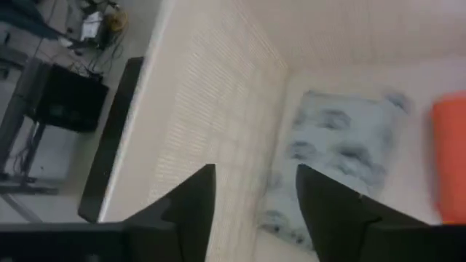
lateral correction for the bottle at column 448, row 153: right
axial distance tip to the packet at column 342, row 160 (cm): 13
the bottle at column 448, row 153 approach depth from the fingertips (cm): 9
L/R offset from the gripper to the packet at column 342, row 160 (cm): right: 11
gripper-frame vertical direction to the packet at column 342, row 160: down
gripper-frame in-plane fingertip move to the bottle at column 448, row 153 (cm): right: 18 and down: 3
